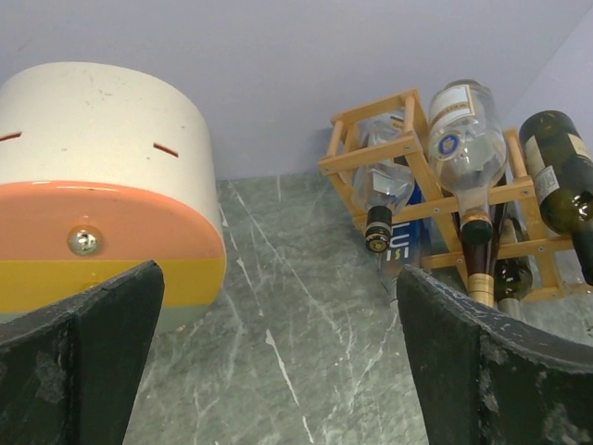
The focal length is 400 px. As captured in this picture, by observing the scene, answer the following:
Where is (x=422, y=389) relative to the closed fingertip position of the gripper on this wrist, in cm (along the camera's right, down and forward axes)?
(4.5, 3.2, -2.9)

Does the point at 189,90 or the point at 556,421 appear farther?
the point at 189,90

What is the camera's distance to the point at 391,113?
1.939 ft

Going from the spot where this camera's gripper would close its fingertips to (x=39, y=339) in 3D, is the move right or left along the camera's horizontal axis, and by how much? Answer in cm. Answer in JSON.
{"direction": "left", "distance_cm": 4.4}

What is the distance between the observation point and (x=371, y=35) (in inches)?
22.64

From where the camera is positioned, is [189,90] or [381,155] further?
[189,90]

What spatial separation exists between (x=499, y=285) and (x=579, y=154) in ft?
0.654

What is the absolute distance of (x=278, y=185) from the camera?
0.699 metres

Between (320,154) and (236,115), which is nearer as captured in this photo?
(236,115)

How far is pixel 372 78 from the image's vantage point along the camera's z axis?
63.7 centimetres

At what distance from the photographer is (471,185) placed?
0.445m

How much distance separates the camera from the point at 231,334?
0.501 m

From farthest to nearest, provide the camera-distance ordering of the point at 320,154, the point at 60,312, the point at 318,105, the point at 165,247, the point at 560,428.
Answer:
the point at 320,154
the point at 318,105
the point at 165,247
the point at 60,312
the point at 560,428

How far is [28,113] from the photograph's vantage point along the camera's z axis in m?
0.314

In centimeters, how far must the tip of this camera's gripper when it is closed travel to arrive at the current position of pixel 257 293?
41.1

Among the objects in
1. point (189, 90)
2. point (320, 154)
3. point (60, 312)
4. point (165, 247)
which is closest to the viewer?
point (60, 312)

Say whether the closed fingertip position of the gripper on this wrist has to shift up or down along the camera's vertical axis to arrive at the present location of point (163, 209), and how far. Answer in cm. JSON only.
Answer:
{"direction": "up", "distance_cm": 2.8}

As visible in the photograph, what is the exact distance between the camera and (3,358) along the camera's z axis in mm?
67

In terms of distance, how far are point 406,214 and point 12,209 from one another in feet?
1.427

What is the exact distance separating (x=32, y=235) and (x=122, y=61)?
0.266 meters

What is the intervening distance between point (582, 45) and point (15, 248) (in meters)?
0.919

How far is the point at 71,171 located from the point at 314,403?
14.34 inches

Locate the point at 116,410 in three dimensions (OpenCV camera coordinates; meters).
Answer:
(-0.050, 0.053, 0.111)

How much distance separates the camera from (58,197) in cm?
27.0

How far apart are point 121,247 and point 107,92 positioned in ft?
0.455

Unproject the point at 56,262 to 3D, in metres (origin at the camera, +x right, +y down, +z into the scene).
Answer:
(-0.191, 0.032, 0.316)

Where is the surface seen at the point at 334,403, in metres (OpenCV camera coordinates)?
(0.046, 0.218, 0.478)
